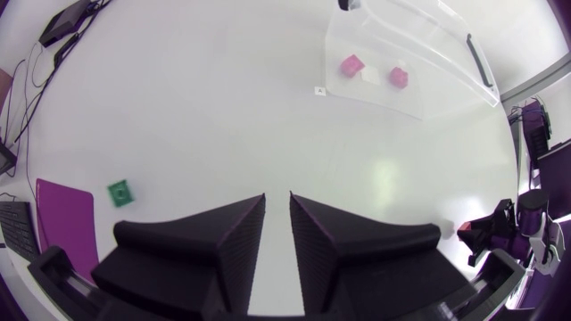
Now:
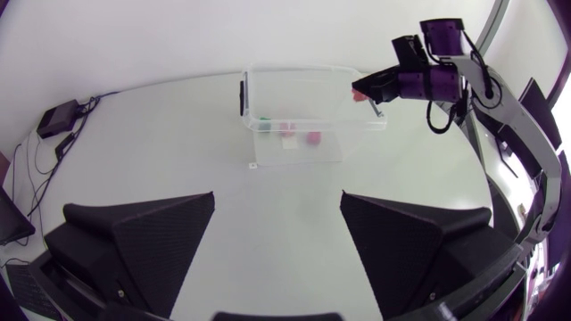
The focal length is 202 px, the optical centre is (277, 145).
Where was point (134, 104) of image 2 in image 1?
out of view
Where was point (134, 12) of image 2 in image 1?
out of view
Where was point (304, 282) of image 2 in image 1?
hidden
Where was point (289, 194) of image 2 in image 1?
[361, 145]
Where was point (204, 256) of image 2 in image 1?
hidden
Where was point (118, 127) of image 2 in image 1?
[133, 19]
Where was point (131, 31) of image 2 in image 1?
out of view
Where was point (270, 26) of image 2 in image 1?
out of view
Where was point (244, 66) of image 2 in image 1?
out of view
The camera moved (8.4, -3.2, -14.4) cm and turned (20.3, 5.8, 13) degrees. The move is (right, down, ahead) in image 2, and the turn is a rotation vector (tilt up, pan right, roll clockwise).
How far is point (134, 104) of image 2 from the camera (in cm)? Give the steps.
Match in image 1: out of view, so can't triangulate
Depth by eye ≈ 54.1 cm
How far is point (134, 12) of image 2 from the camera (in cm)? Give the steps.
Match in image 1: out of view, so can't triangulate
Depth by eye ≈ 37.9 cm
